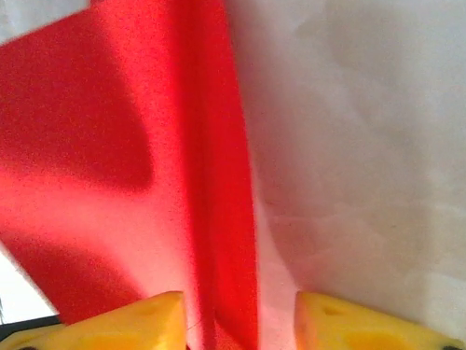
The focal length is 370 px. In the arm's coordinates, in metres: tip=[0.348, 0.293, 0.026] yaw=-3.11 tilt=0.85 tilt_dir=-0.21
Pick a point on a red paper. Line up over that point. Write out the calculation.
Red paper: pixel (94, 146)
Spot straight below the gripper: (277, 288)
Gap right in the picture ≈ -0.038 m
Gap up in the picture ≈ 0.039 m
Picture right, in the arm's axes = (cos(yaw), sin(yaw)) = (cos(-3.11), sin(-3.11)) = (-1.000, -0.032)
Picture up, in the arm's axes = (-sin(yaw), cos(yaw)) = (0.032, -1.000)
Move = gap right × picture right + gap up × picture up = -0.038 × (-1.000, -0.032) + 0.039 × (0.032, -1.000) = (0.039, -0.038) m
New position = tip + move = (0.348, 0.293) + (0.039, -0.038) = (0.387, 0.255) m
Length of the move = √(0.039² + (-0.038)²) = 0.054 m
Already lined up (within 0.02 m)? 0.054 ≥ 0.02, so no
